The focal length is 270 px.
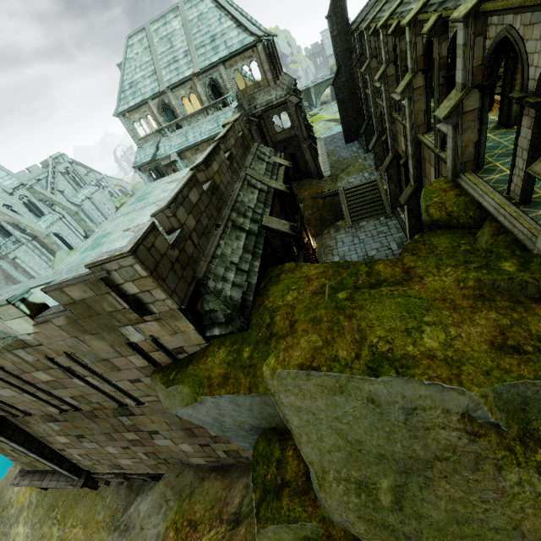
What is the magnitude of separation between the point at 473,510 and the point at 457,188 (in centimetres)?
1154

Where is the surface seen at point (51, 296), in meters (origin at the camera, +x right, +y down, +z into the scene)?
(-5.94, 0.70, 7.32)

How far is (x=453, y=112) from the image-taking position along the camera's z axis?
1003 cm

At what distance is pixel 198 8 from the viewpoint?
2758 cm

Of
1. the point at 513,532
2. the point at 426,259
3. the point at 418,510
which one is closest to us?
the point at 513,532

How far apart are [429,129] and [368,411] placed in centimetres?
1729

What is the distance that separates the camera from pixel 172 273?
23.7 ft

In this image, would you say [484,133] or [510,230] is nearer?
[510,230]

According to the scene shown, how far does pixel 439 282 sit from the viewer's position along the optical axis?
192 inches

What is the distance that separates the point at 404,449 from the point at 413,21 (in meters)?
17.6

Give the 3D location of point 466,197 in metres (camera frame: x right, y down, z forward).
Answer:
(7.77, -2.90, 10.73)

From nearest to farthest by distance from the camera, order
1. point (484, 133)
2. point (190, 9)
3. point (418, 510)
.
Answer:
point (418, 510)
point (484, 133)
point (190, 9)

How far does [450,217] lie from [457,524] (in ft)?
32.1

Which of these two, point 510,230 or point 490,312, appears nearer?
point 490,312

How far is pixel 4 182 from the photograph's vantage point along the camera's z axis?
4109 centimetres

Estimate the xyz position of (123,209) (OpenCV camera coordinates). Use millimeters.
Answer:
(-9522, -3979, 17562)

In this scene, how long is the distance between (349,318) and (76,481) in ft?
72.7

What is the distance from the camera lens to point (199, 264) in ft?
27.8

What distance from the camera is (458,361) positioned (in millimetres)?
3795

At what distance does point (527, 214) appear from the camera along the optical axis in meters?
8.59

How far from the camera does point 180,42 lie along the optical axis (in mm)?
28500

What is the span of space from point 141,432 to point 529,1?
20.2 m

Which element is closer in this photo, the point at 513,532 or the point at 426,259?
the point at 513,532
